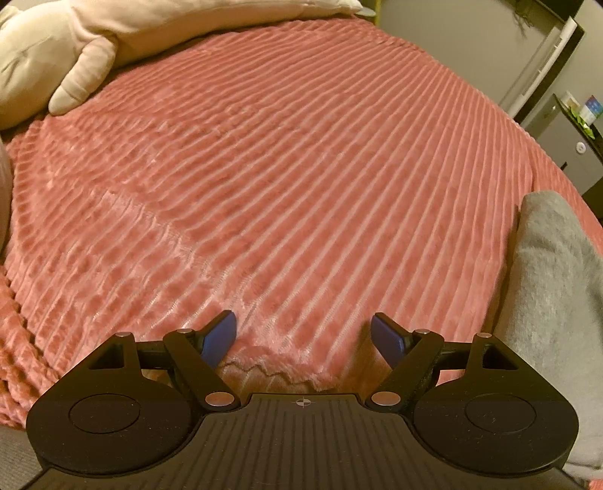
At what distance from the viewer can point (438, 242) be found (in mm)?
211

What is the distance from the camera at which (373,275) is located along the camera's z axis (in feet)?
0.614

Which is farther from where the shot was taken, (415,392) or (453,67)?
(453,67)

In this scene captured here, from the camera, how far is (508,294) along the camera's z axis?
180 millimetres

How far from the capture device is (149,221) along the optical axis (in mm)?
169

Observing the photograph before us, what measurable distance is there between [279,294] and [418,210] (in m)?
0.136

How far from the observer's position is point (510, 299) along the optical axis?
173 mm

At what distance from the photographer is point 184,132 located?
0.210m

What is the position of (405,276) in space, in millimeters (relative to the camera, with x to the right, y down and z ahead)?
(72, 19, 191)

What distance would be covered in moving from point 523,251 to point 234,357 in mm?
237

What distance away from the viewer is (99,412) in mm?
46

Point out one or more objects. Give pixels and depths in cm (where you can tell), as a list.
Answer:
- cream pillow (112, 41)
- ribbed pink bedspread (283, 169): 21.3 cm

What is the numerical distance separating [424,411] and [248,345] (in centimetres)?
11.4

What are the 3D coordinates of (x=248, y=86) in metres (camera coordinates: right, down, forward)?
(-0.056, -0.168, 0.254)

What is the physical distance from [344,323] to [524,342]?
0.404 feet

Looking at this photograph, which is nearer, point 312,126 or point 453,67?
point 312,126

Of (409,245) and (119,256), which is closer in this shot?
(119,256)

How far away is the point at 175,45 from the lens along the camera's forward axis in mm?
275
